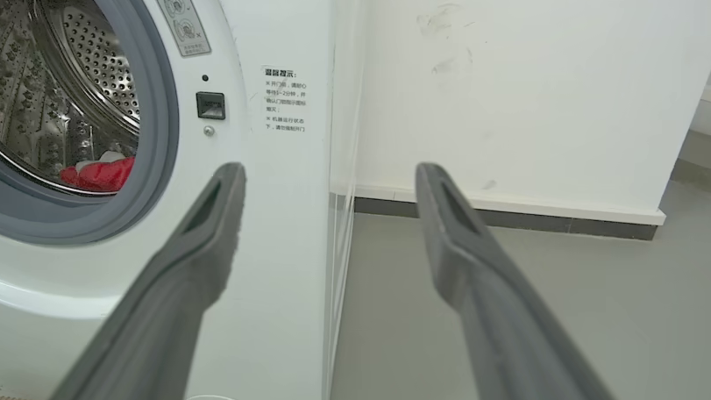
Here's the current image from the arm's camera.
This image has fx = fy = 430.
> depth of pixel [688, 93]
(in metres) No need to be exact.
approximately 0.86 m
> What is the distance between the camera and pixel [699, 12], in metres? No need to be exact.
approximately 0.78 m
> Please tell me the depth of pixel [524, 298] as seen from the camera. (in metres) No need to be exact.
approximately 0.08 m
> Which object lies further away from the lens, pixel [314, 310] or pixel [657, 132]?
pixel [657, 132]
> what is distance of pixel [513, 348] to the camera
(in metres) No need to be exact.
approximately 0.07 m
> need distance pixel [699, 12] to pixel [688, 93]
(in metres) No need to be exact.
approximately 0.16 m
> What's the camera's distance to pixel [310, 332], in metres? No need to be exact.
approximately 0.43 m
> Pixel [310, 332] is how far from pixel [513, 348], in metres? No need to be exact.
approximately 0.38 m
